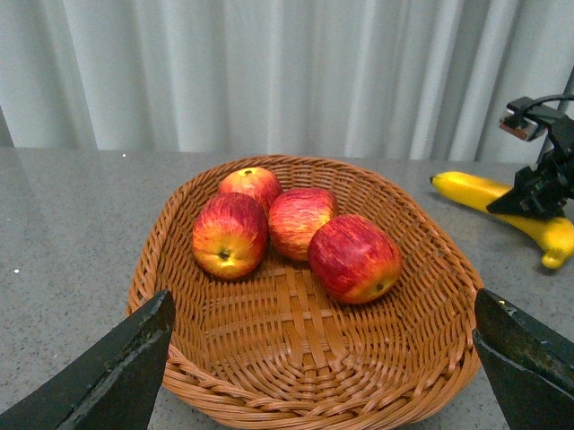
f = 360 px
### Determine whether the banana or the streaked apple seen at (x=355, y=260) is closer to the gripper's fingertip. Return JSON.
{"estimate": "streaked apple"}

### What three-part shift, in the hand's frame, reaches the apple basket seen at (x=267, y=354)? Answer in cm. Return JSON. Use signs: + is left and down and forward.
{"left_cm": 2.2, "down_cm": 13.8, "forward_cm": 9.3}

